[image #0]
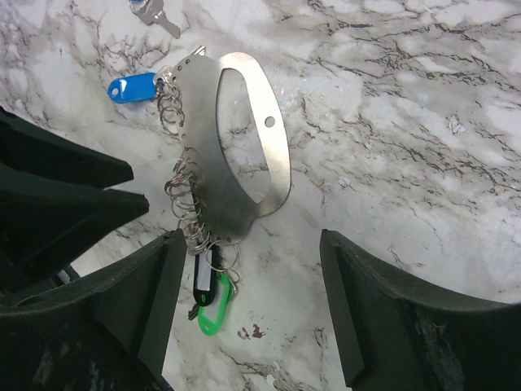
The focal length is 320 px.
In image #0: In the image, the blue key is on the left.
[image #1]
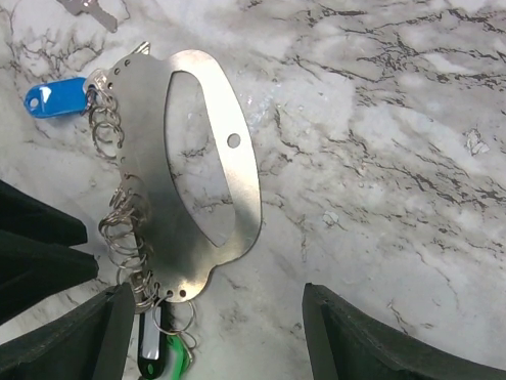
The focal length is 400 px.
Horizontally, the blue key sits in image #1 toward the left.
